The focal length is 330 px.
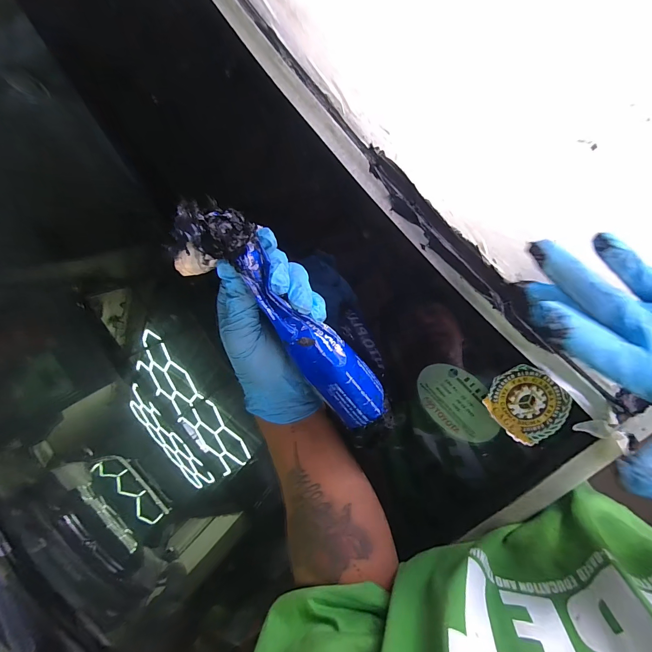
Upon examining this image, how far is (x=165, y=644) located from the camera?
1142mm

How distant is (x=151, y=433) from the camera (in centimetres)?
136.7

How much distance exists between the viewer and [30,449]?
86.5 cm

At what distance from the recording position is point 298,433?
0.278m

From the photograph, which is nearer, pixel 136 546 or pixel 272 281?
pixel 272 281

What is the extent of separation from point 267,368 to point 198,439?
1.384 m

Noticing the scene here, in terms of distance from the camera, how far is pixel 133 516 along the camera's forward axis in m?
1.305

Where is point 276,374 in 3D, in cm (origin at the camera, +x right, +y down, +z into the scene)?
(-3.8, 3.7, 25.1)

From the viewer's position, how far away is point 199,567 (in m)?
1.312

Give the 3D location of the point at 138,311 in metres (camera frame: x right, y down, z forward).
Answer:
(-0.852, -0.066, 1.478)

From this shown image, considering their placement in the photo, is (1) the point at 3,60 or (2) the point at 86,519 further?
(2) the point at 86,519

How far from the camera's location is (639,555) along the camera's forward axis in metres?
0.246

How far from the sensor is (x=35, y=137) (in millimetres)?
1097

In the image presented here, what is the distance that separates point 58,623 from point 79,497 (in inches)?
24.11

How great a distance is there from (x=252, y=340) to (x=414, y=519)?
10.75 inches

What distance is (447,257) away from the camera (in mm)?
280

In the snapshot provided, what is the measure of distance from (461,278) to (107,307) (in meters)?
1.405

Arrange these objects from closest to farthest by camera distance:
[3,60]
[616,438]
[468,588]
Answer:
[468,588], [616,438], [3,60]

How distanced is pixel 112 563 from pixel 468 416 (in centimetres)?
151.2

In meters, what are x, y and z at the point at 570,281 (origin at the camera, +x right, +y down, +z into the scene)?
(0.148, -0.027, 0.197)

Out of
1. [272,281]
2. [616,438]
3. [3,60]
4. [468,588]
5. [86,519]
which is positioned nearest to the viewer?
[272,281]

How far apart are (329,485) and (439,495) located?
145 mm

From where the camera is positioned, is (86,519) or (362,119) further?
(86,519)
